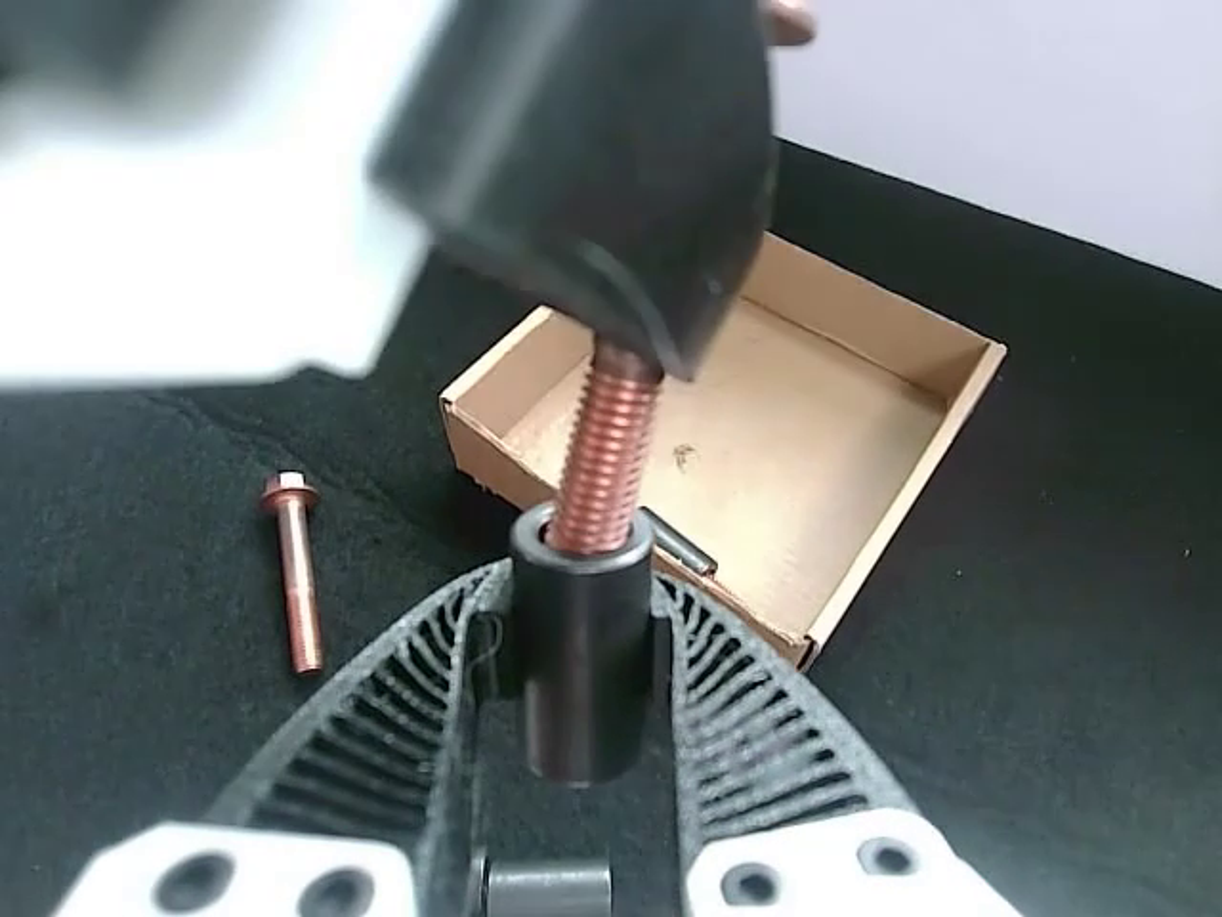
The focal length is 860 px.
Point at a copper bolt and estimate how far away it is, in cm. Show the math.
Location: (291, 497)
Endpoints: (289, 472), (294, 671)
Apparent size = sqrt((294 - 289)**2 + (671 - 472)**2) = 199 px
True size ~ 7.3 cm
Depth = focal length * true size / apparent size = 860 * 7.3 / 199 = 31.5 cm
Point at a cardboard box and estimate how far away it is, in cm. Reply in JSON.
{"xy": [833, 392], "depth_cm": 36.6}
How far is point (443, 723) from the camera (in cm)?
9.7
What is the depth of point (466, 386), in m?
0.31
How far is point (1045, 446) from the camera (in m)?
0.36
